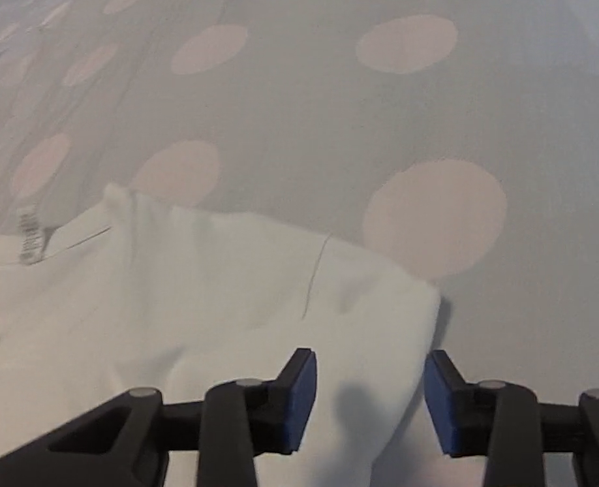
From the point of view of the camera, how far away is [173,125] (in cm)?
34.4

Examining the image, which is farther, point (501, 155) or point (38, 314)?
point (38, 314)

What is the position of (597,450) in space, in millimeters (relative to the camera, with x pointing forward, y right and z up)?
(61, 45, -33)

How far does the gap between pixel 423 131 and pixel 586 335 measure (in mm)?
143

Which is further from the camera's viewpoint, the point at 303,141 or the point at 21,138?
the point at 21,138

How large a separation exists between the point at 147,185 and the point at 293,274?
0.139m

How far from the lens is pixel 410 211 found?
23.8cm

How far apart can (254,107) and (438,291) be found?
185mm

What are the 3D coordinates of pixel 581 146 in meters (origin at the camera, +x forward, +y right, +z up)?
(0.225, 0.148, 0.052)

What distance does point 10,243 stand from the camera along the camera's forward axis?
337mm

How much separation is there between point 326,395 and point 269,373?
28 millimetres

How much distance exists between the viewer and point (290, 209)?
10.42 inches

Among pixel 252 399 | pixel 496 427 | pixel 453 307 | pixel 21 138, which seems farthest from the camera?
pixel 21 138

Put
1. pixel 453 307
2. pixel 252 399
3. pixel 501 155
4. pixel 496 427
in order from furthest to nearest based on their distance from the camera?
pixel 501 155
pixel 453 307
pixel 252 399
pixel 496 427

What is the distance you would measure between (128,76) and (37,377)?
0.277 m

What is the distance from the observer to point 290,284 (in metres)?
0.235

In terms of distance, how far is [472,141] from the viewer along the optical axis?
24.9cm

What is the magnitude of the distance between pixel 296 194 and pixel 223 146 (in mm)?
74

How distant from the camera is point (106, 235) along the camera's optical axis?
0.297 m

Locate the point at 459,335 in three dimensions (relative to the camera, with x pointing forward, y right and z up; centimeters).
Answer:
(19.6, 6.6, -3.9)

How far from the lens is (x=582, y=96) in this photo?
0.795 feet

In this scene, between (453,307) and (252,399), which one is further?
(453,307)

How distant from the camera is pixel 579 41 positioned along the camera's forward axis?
0.267 m
